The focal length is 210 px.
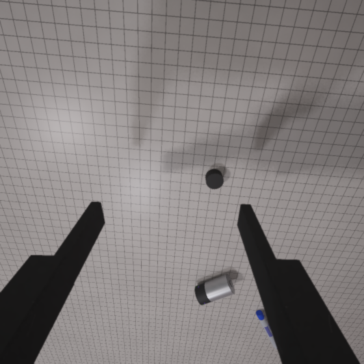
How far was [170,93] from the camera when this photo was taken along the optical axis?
7.73 inches

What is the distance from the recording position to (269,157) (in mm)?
221

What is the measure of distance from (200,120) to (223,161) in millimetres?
50

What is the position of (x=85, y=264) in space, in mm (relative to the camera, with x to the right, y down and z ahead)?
(-137, 117, 304)

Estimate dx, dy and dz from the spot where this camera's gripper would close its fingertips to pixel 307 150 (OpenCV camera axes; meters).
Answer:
(0.136, -0.057, 0.044)

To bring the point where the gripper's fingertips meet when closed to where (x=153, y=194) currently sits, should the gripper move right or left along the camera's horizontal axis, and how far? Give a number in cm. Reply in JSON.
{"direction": "left", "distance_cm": 2.4}

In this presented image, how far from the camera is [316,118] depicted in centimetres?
20.2

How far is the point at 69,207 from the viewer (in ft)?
0.849

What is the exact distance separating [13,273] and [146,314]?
0.213 metres

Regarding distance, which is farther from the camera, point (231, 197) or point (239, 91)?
point (231, 197)

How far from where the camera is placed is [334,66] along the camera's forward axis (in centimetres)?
18.2

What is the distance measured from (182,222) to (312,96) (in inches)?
7.37

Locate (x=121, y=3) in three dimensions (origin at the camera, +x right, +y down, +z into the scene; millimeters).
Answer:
(-47, -140, 167)

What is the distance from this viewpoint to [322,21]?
168 mm

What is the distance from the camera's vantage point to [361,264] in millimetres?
285

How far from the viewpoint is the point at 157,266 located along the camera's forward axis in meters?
0.301

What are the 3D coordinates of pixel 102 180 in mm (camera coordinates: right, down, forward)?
(-90, -2, 240)

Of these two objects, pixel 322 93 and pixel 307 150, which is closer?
pixel 322 93

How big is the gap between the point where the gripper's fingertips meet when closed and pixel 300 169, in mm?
149

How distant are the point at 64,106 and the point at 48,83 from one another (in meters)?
0.023

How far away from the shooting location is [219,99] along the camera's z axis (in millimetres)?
197

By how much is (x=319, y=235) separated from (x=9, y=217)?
0.389 meters

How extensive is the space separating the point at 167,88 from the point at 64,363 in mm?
570
